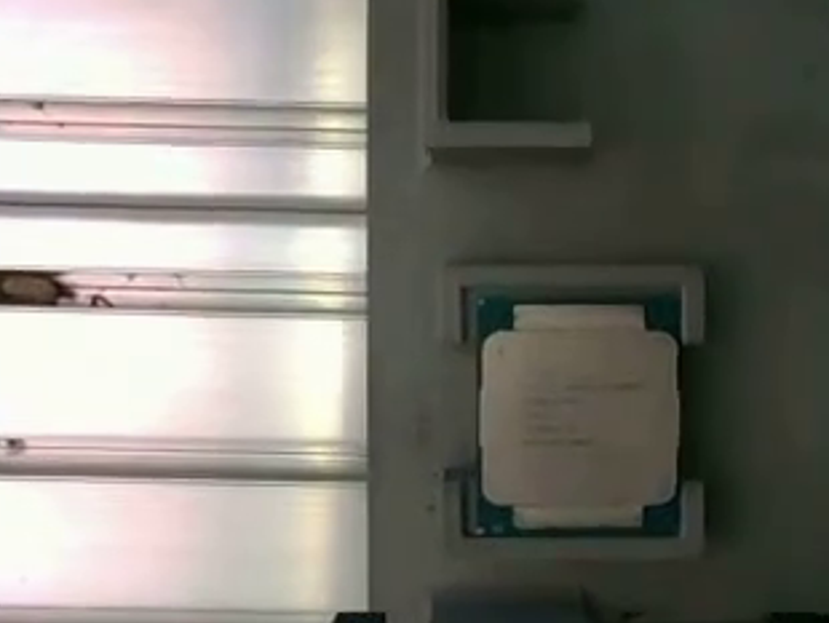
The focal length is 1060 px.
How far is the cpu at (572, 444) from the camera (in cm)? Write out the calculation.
Real size ≈ 5.1 cm
Opposite edges: (572, 303), (572, 533)
Size in the image = 533 - 303 = 230 px
Depth = focal length · real size / size in the image = 1060 · 5.1 / 230 = 23.5 cm
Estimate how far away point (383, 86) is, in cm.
24.3
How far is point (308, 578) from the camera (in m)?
0.250
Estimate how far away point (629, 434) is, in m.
0.231
